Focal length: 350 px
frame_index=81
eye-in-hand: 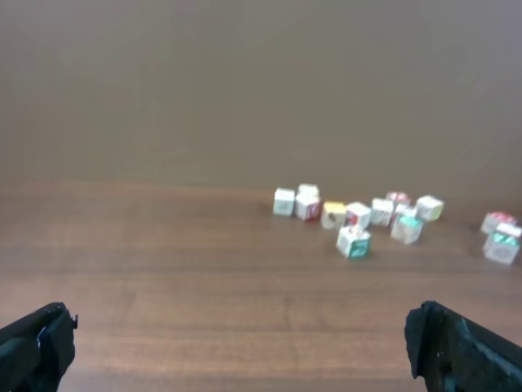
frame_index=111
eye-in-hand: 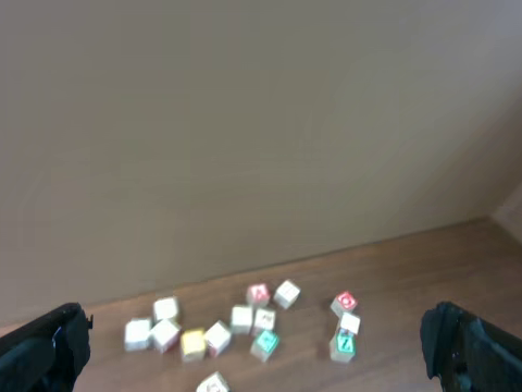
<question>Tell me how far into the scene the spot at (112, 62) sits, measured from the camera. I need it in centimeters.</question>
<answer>It's about 32.0 cm away.</answer>
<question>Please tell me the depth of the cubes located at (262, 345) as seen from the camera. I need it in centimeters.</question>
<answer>Roughly 51.9 cm.</answer>
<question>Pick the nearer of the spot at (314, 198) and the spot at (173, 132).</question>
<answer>The nearer one is the spot at (173, 132).</answer>
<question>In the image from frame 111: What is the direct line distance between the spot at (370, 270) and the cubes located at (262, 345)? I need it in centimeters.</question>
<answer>It comes to 29.5 cm.</answer>
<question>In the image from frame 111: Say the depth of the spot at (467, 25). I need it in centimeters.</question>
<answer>About 45.8 cm.</answer>
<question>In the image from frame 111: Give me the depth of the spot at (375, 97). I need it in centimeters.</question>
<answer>Estimated at 47.9 cm.</answer>
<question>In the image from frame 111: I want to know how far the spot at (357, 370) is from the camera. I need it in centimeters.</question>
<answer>Roughly 54.7 cm from the viewpoint.</answer>
